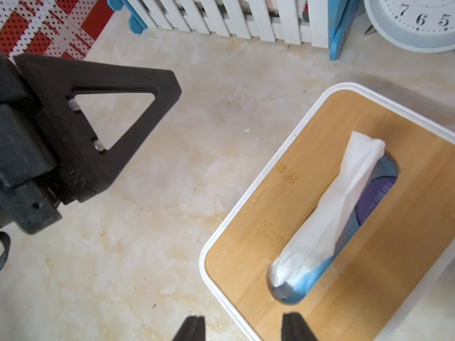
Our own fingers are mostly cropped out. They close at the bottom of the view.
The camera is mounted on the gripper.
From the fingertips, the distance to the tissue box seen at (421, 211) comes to 0.14 metres.
